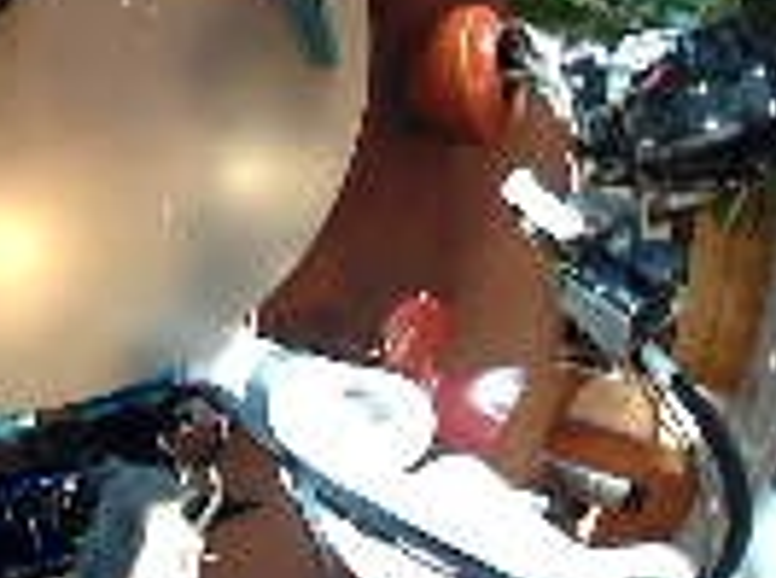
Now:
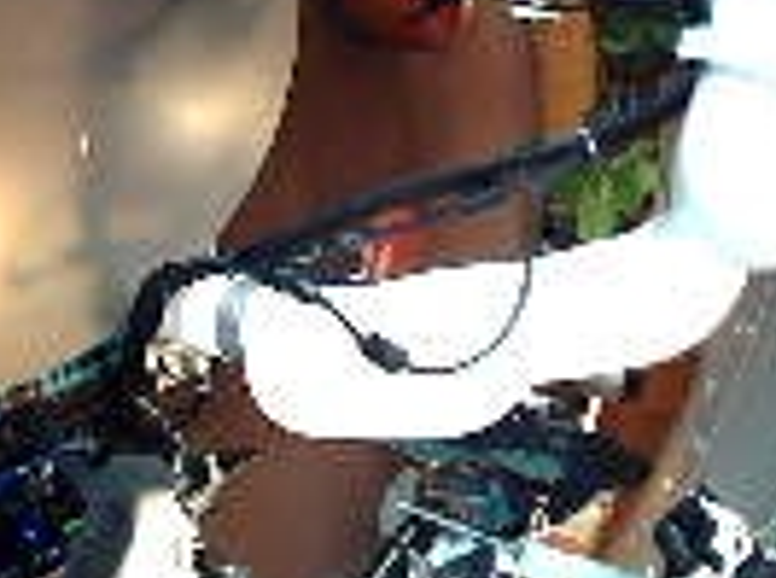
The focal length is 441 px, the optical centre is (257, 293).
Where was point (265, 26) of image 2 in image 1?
[335, 113]
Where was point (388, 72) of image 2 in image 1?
[434, 161]
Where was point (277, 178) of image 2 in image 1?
[319, 250]
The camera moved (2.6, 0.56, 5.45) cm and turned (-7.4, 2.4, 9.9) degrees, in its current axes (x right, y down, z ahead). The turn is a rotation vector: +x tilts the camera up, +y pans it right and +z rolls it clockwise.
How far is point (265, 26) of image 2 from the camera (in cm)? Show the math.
In image 1: (335, 113)
Lens distortion: too large to triangulate
Depth ≈ 50.7 cm
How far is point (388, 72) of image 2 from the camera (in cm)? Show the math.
In image 1: (434, 161)
Lens distortion: too large to triangulate
Depth ≈ 211.8 cm
